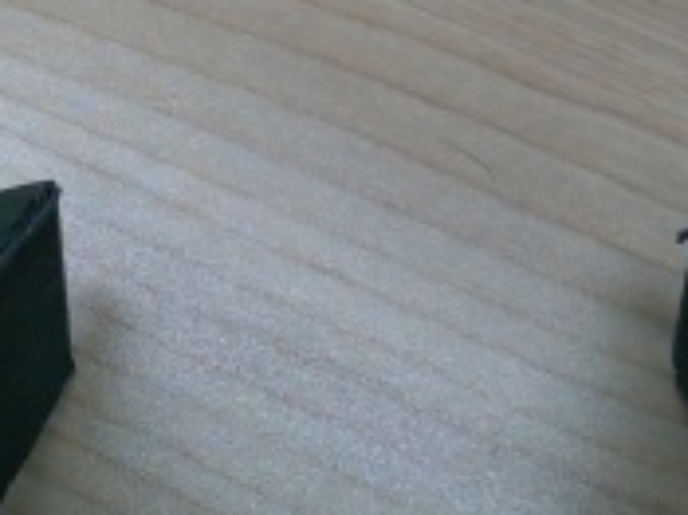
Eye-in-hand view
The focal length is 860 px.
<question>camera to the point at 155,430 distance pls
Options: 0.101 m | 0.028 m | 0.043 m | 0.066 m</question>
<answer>0.101 m</answer>
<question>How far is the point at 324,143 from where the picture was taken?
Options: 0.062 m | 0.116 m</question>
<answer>0.116 m</answer>
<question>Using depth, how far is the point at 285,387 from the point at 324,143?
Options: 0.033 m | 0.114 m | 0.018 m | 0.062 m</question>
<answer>0.033 m</answer>
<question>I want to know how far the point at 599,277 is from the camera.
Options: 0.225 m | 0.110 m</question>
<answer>0.110 m</answer>
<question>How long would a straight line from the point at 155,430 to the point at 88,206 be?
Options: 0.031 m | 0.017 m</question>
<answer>0.031 m</answer>
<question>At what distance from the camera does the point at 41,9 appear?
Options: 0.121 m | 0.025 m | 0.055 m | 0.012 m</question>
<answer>0.121 m</answer>
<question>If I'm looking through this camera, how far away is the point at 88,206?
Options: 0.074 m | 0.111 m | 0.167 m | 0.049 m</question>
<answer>0.111 m</answer>
